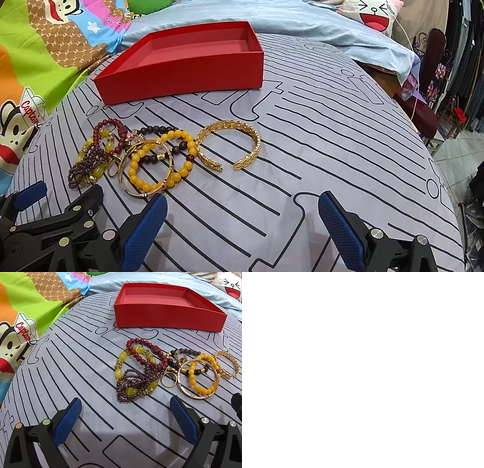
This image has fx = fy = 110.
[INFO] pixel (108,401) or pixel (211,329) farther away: pixel (211,329)
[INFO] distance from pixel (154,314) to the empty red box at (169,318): 1.2 in
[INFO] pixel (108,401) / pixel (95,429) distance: 1.4 in
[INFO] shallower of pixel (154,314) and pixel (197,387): pixel (197,387)
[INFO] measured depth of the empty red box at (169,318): 6.9 in
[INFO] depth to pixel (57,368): 6.4 in
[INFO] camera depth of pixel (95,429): 4.2 in
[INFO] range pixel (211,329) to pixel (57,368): 11.9 in
